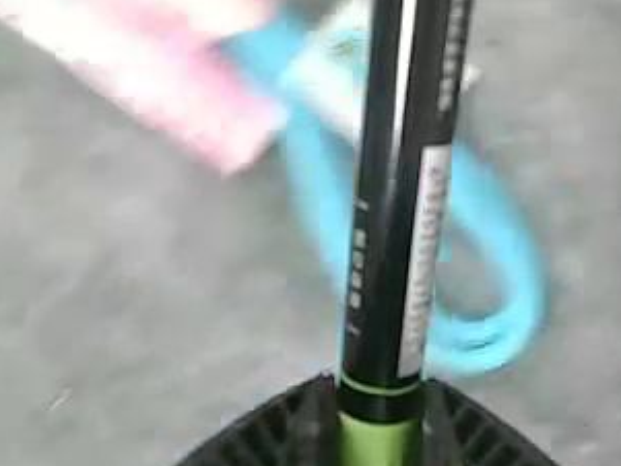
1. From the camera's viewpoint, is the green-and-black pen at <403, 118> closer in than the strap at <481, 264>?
Yes.
